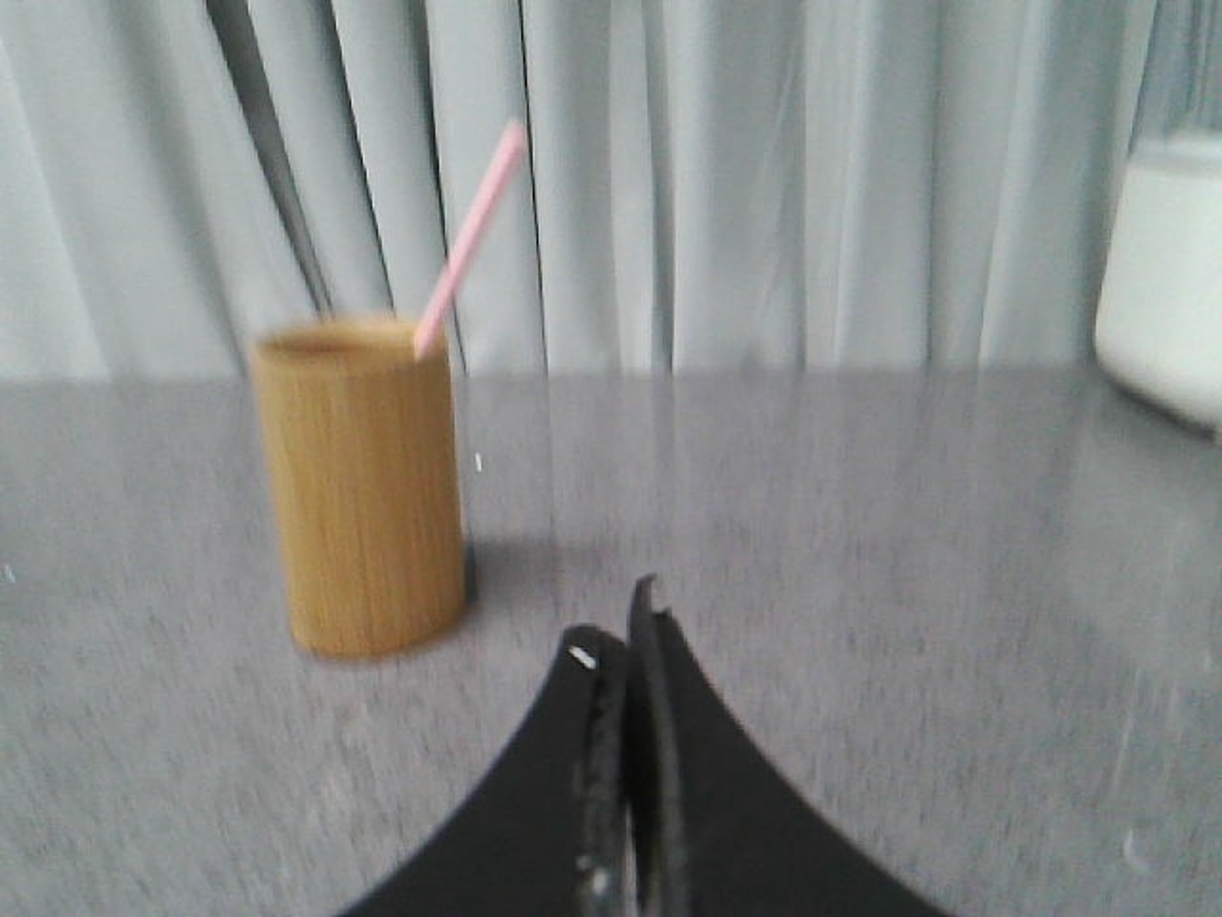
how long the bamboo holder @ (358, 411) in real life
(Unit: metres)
0.151 m
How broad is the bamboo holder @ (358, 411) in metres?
0.075 m
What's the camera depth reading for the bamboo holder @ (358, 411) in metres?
0.372 m
